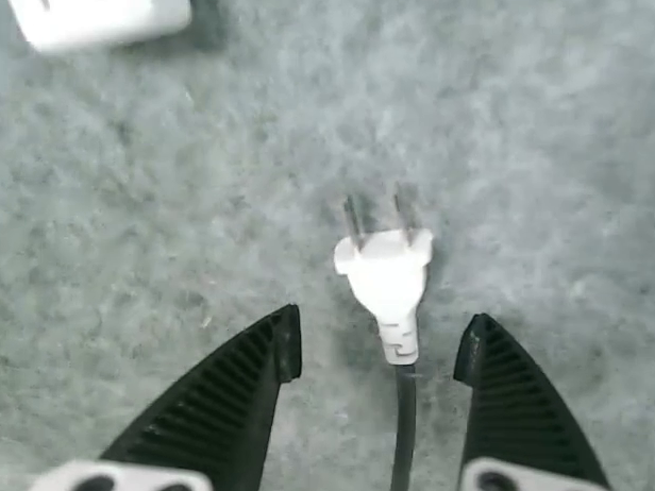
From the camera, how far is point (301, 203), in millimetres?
Roughly 129 mm.
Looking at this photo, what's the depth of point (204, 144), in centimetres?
I'd estimate 12.6 cm.
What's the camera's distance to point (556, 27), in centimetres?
10.1 cm from the camera.
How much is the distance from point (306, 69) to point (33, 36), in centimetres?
I get 5.7 cm.
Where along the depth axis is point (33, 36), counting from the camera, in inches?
Estimated at 3.9 in.
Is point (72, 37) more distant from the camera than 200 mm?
No
